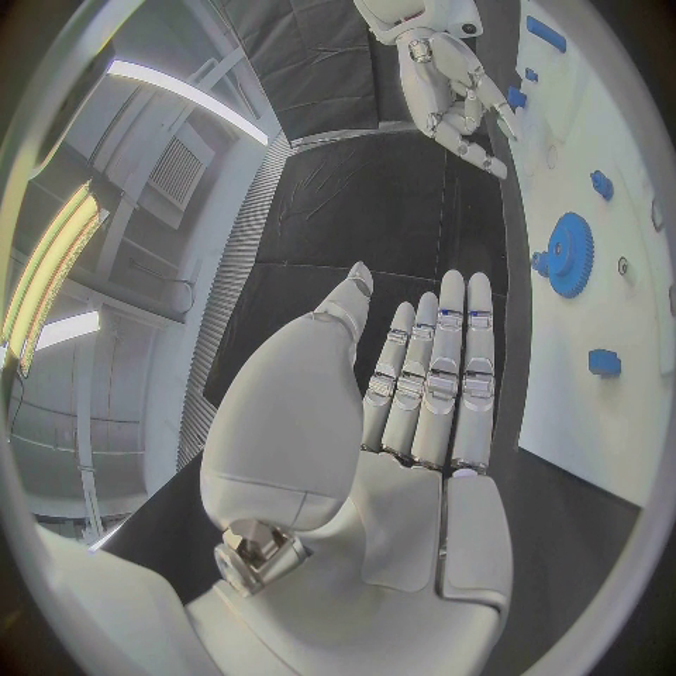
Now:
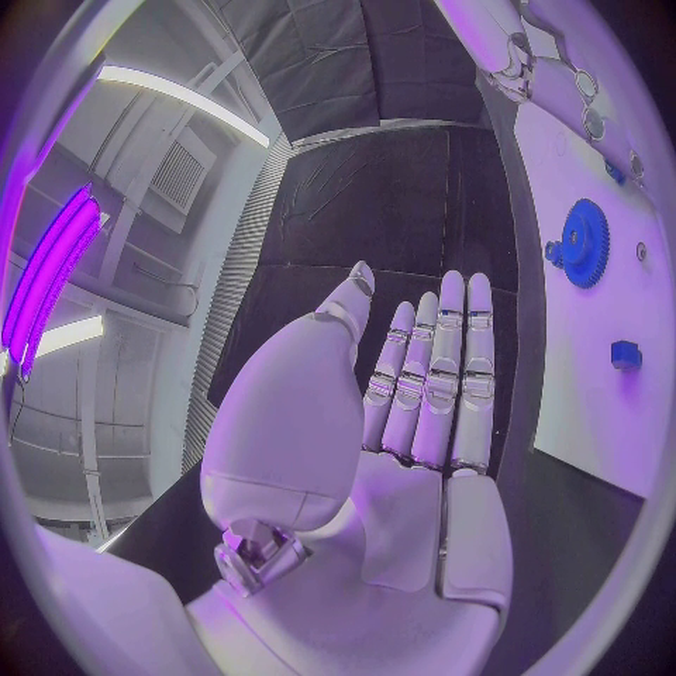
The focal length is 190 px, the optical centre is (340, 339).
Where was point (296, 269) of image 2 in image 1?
[293, 268]
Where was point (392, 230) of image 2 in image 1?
[389, 232]
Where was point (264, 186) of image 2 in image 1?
[262, 184]
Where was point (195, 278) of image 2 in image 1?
[191, 274]
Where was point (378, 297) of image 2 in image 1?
[376, 298]
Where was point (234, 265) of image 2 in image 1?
[231, 262]
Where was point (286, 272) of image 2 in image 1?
[283, 271]
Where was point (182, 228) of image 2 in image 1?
[179, 224]
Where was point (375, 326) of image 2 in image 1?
[373, 326]
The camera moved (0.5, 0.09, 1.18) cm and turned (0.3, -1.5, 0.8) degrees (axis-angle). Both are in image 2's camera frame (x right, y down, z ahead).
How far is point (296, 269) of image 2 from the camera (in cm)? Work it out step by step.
In image 1: (293, 268)
Lens distortion: too large to triangulate
Depth by eye ≈ 88.7 cm
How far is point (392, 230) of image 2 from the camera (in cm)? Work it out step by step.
In image 1: (389, 232)
Lens distortion: too large to triangulate
Depth by eye ≈ 69.8 cm
